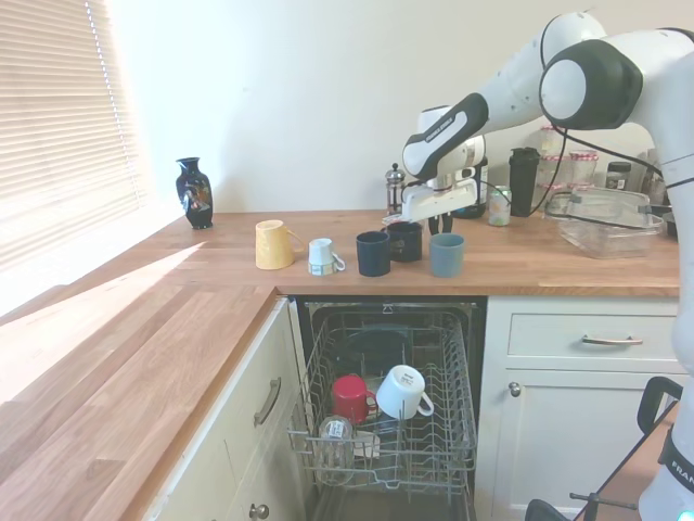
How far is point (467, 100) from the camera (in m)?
0.733
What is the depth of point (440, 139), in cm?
80.8
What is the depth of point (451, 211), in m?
1.088
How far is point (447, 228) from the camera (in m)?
1.105
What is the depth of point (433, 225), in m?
1.094
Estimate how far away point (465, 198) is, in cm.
107.9
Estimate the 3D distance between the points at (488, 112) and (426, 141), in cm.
14.8
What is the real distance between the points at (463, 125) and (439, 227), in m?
0.375
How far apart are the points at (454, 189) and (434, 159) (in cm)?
24.0
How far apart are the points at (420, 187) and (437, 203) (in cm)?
6.1
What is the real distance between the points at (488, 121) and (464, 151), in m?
0.165
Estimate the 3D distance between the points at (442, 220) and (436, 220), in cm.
3.0
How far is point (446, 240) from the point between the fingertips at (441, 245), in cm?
2.2
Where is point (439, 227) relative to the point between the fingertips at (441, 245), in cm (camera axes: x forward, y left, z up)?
-3.9, 1.4, 4.5
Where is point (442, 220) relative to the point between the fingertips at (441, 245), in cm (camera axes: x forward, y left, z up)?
-2.9, 0.4, 6.3
